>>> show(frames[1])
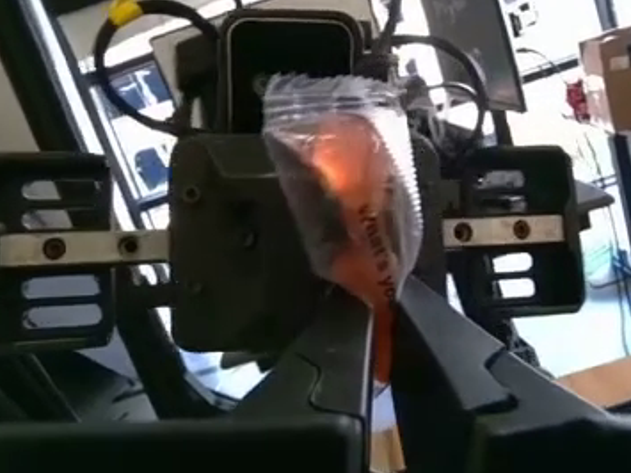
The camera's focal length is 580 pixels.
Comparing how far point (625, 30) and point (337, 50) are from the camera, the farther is point (625, 30).
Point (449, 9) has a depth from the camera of 1173 millimetres.
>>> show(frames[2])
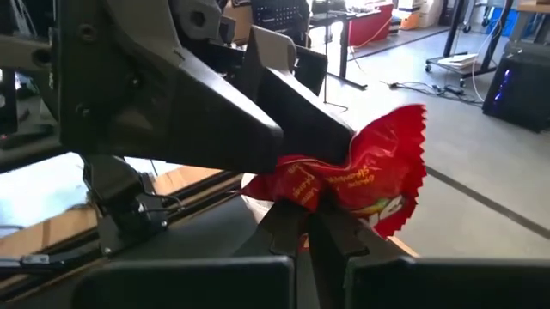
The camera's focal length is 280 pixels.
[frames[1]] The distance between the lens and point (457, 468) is 65 millimetres.
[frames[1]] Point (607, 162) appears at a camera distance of 2983 millimetres.
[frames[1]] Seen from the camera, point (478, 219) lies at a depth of 192 millimetres.
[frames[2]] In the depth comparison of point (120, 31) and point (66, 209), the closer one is point (120, 31).
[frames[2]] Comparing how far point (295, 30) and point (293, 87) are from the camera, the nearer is point (293, 87).
